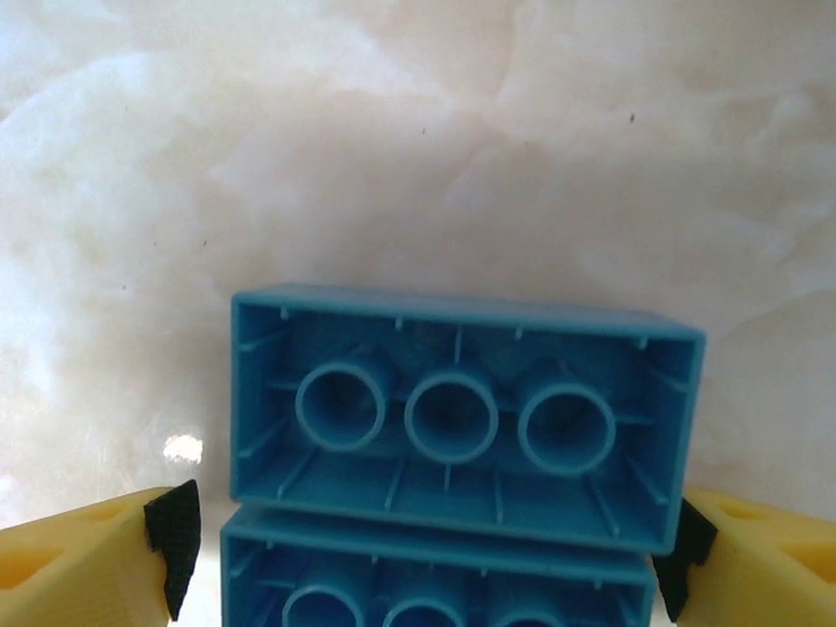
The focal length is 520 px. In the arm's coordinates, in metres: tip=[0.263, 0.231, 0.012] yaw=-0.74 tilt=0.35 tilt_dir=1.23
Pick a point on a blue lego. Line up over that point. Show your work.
Blue lego: at (297, 568)
Where the gripper would land: (421, 513)
Offset right in the image ≈ -0.019 m
Offset up in the image ≈ -0.005 m
Image right, in the arm's axes = (cos(yaw), sin(yaw)) = (cos(-0.74), sin(-0.74)) = (0.738, -0.674)
Image up, in the arm's axes = (-sin(yaw), cos(yaw)) = (0.674, 0.738)
Move = offset right · image right + offset up · image up = -0.019 · (0.738, -0.674) + (-0.005) · (0.674, 0.738) = (-0.017, 0.009) m
New position = tip + move = (0.263, 0.231) + (-0.017, 0.009) = (0.246, 0.240) m
Distance to move = √((-0.017)² + 0.009²) = 0.019 m
Already lined up (within 0.02 m)? 0.019 < 0.02, so yes
